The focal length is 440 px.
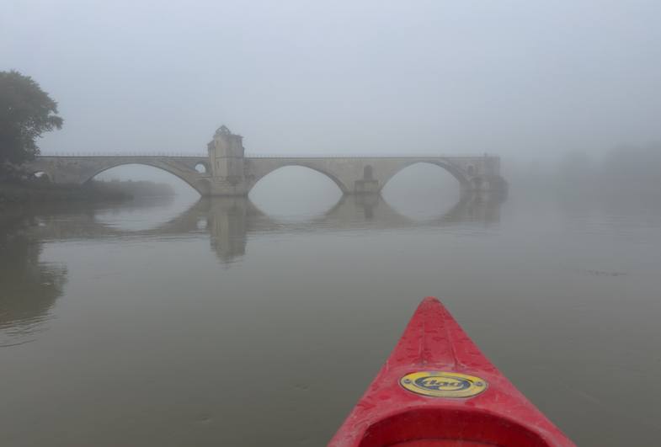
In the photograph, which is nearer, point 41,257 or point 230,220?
point 41,257

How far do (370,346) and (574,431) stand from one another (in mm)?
2091

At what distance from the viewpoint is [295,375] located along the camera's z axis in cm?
407

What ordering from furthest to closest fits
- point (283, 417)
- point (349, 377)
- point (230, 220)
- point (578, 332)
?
point (230, 220), point (578, 332), point (349, 377), point (283, 417)

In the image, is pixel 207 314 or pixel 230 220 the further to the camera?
pixel 230 220

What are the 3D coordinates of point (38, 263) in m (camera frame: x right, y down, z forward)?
(-6.43, 0.89, 9.62)

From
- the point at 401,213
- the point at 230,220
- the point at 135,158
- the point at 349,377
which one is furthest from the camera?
the point at 135,158

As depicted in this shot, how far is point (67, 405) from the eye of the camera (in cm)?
358

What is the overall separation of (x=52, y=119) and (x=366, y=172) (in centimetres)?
3250

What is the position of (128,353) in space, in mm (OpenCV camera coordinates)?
(-2159, 1386, 4668)

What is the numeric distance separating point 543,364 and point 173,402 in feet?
11.3

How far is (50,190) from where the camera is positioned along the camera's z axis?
3319 cm

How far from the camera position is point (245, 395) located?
370 cm

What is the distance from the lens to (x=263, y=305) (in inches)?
250

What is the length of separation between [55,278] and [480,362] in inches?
318

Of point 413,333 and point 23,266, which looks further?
point 23,266

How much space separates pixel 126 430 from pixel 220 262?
6.58 m

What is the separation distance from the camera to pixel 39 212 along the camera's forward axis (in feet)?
80.6

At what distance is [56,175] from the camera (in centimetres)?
3934

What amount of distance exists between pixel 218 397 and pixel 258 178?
4554 cm

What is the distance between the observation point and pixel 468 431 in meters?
2.49

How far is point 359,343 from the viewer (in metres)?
4.85

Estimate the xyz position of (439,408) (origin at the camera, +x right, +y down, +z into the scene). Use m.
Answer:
(0.62, 1.06, 2.51)
